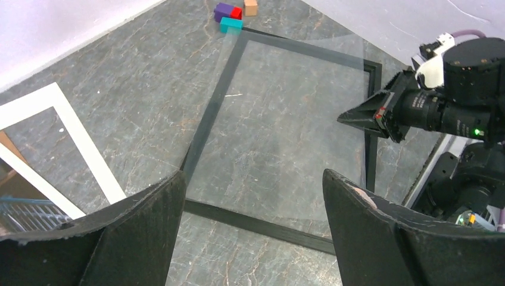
Report the depth value at the thin black strip at (304, 239). [mm] Format: JSON
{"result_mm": 420}

Left of the end effector or right of it, where's the thin black strip at (304, 239)? Format: JSON
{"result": "right"}

